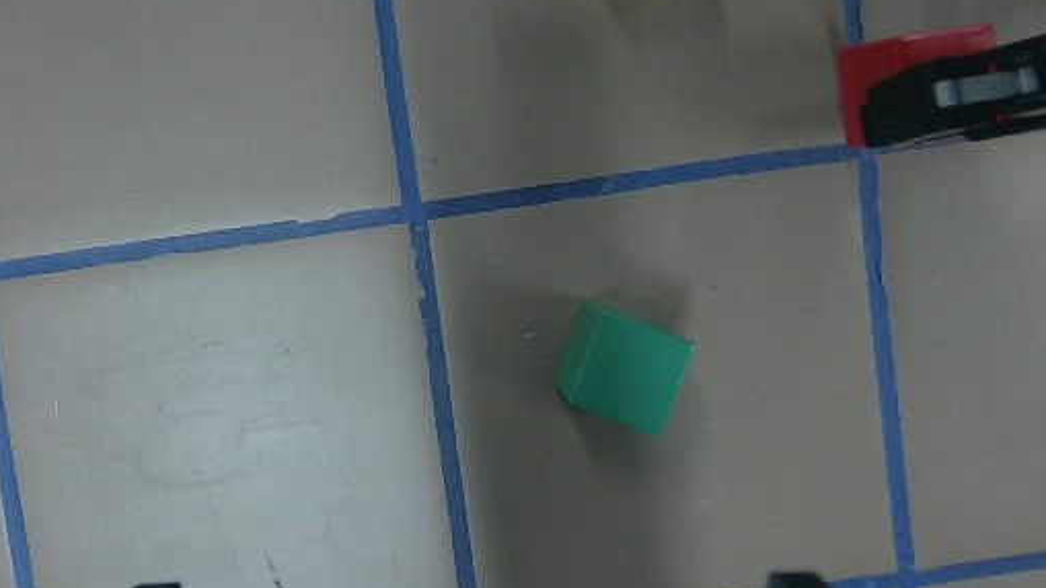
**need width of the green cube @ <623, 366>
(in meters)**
0.057

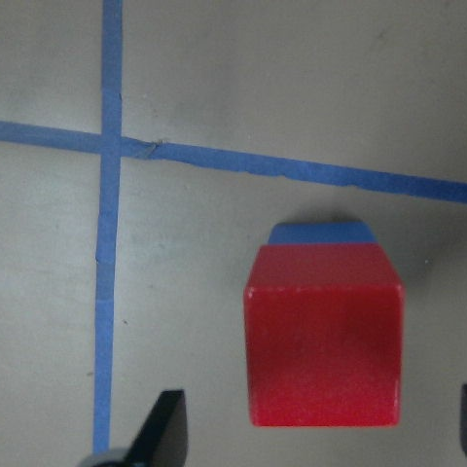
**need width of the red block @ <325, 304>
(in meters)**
0.047

